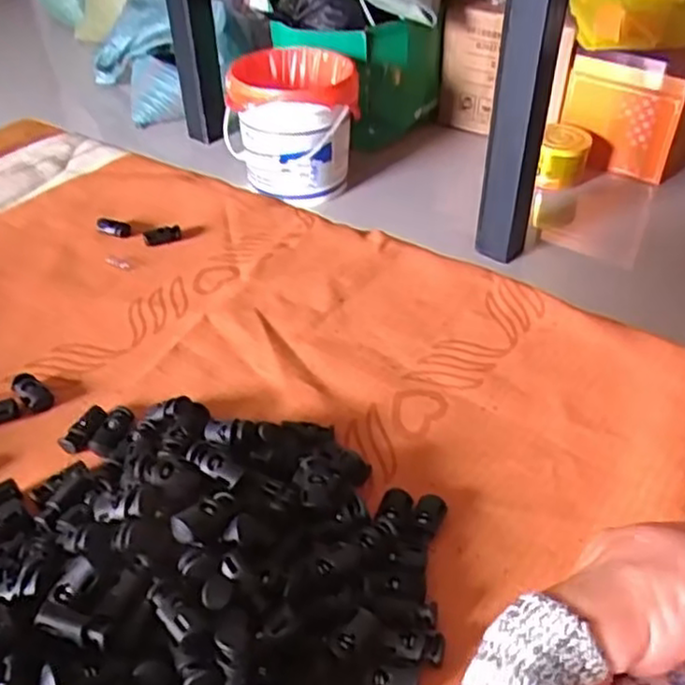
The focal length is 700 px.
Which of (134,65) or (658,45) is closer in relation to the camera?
(658,45)

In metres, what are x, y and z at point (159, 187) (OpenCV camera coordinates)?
(-0.148, -0.126, 0.568)

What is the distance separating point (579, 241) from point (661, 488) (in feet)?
4.956

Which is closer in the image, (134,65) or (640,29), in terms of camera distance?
(640,29)

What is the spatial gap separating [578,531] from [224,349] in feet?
0.723

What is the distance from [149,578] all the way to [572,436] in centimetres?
21.9

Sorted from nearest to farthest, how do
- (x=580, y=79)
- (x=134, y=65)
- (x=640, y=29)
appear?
(x=640, y=29), (x=580, y=79), (x=134, y=65)

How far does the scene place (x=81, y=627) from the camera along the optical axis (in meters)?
0.237

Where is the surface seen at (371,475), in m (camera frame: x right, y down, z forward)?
(0.014, 0.065, 0.342)

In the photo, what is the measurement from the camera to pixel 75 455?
35.3cm

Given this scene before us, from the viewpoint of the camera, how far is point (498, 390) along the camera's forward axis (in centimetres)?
38.7

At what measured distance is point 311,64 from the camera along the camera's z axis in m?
1.520

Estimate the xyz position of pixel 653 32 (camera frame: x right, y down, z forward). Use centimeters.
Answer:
(64.2, -64.0, 144.4)

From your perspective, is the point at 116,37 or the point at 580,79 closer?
the point at 580,79

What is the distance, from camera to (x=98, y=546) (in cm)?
27.8

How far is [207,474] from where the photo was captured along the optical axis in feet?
1.005

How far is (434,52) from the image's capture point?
1.655 meters

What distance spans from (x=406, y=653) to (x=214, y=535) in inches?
3.39

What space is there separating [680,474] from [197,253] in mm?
338

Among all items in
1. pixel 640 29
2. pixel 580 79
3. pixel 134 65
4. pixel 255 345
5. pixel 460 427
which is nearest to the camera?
pixel 460 427

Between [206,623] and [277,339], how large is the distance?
0.682 ft

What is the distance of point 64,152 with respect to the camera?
2.020 feet

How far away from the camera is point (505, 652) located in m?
0.155
